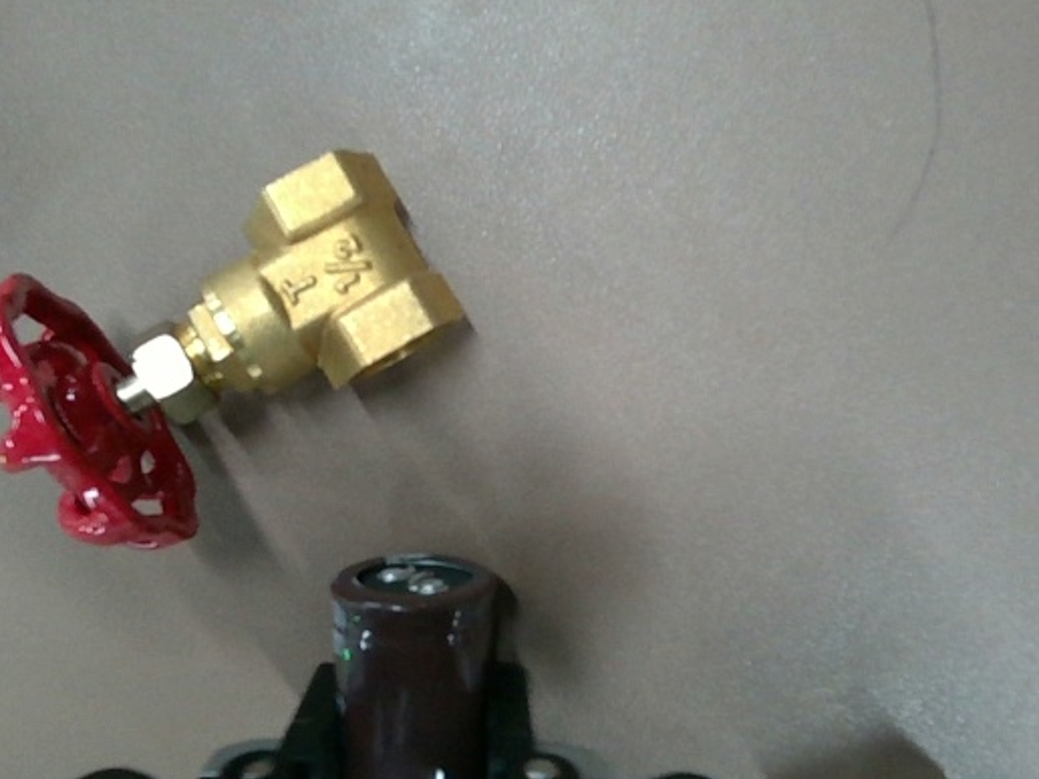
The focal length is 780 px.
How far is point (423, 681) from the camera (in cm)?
12.9
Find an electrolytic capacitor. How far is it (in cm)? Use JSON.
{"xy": [411, 697], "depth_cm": 12.9}
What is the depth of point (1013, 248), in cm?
13.4
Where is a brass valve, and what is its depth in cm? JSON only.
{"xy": [331, 284], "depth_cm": 12.7}
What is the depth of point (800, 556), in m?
0.147
